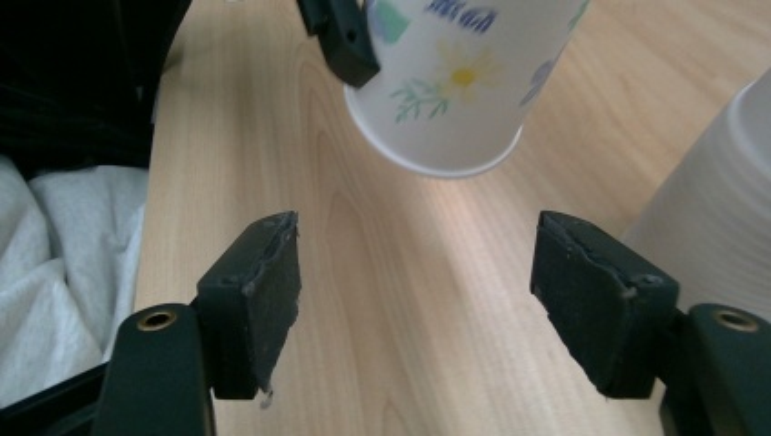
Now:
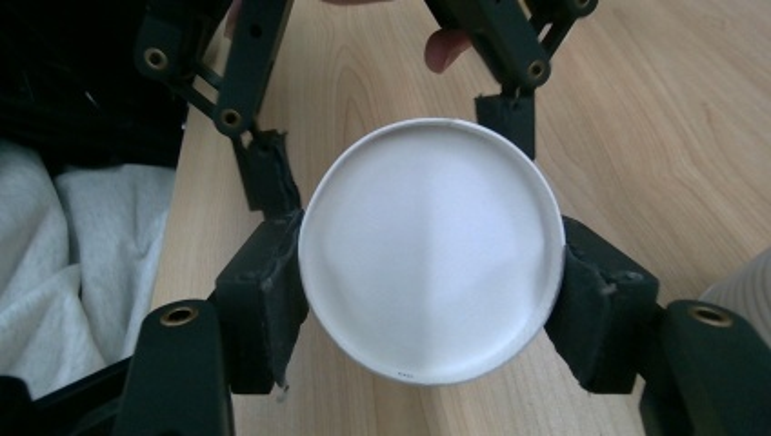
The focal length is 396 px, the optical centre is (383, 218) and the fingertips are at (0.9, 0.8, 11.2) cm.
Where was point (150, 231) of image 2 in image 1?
[128, 226]
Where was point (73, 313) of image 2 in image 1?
[62, 297]
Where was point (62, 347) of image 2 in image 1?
[54, 329]
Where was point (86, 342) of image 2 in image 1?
[77, 323]
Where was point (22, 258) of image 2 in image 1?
[5, 253]
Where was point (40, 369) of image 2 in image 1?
[34, 350]
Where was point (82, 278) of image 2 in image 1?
[67, 269]
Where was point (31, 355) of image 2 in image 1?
[24, 337]
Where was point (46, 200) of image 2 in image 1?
[24, 199]
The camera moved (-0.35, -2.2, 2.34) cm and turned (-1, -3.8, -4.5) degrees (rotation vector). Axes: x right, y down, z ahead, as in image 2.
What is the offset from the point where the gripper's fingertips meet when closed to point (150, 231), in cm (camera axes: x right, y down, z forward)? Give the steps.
Match in image 1: (128, 226)
Lens distortion: small
Without the rotation = (128, 226) rotated by (1, 3.8, 4.5) degrees = (164, 201)
Parallax in y = 201 - 231 = -30 px
Pixels from centre = 201 - 218 = -17 px
Depth = (focal length * move down - pixels from centre * move ahead) / parallax = (396 * (-2.2) - (-17) * 2.34) / (-30) = (-871.2 - (-39.78)) / (-30) = -831.42 / (-30) = 27.7 cm
Right of the camera: about -16.5 cm
Down from the camera: about 0.9 cm
Offset = (right, down, depth) - fingertips = (-16.5, 0.9, 27.7) - (0.9, 0.8, 11.2) = (-17.4, 0.1, 16.5) cm
Between the fingers? no
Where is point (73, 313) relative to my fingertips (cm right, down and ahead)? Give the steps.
Match in image 1: (62, 297)
Lens distortion: small
Without the rotation = (62, 297) rotated by (1, 3.8, 4.5) degrees = (100, 263)
Parallax in y = 263 - 313 = -50 px
Pixels from centre = 263 - 218 = 45 px
Depth = (focal length * move down - pixels from centre * move ahead) / parallax = (396 * (-2.2) - 45 * 2.34) / (-50) = (-871.2 - 105.3) / (-50) = -976.5 / (-50) = 19.5 cm
Right of the camera = (x - centre x) * depth / focal length = (73 - 383) * 19.5 / 396 = -15.3 cm
Down from the camera = (y - centre y) * depth / focal length = (313 - 218) * 19.5 / 396 = 4.7 cm
Offset = (right, down, depth) - fingertips = (-15.3, 4.7, 19.5) - (0.9, 0.8, 11.2) = (-16.2, 3.9, 8.3) cm
Between the fingers? no
